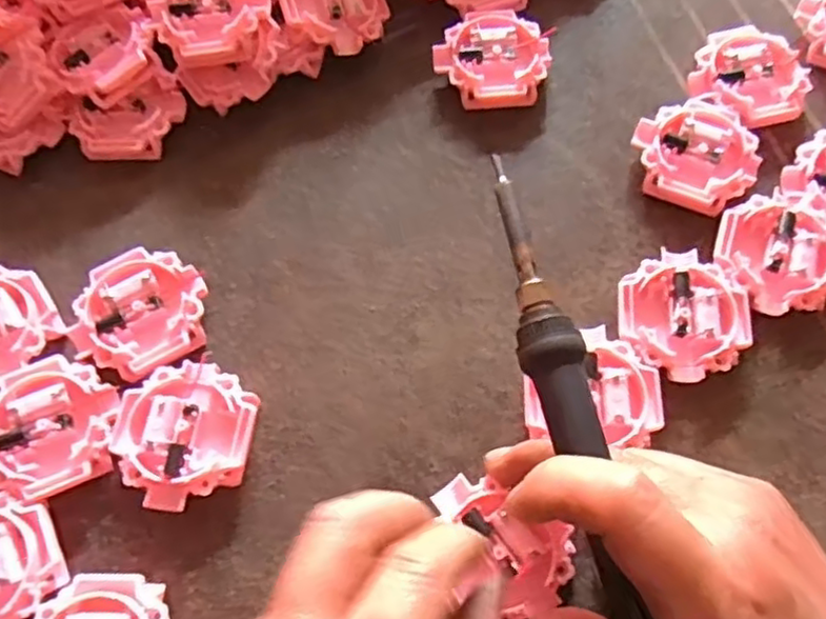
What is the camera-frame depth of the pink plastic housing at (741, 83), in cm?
34.2
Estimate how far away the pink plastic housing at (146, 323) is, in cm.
29.6
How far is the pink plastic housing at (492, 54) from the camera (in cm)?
34.7
